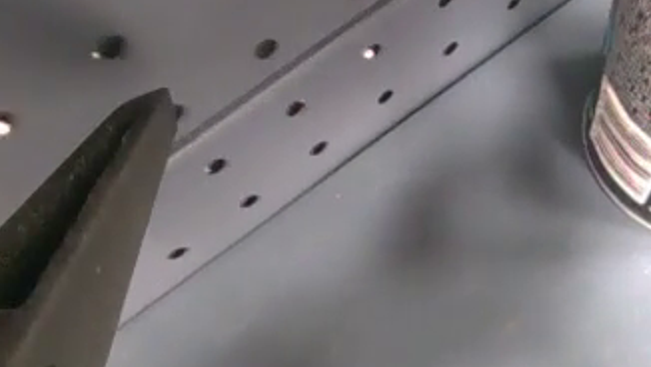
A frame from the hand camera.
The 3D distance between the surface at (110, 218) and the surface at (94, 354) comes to 2 cm.
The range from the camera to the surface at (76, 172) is 10 cm.
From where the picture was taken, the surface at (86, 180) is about 10 cm away.
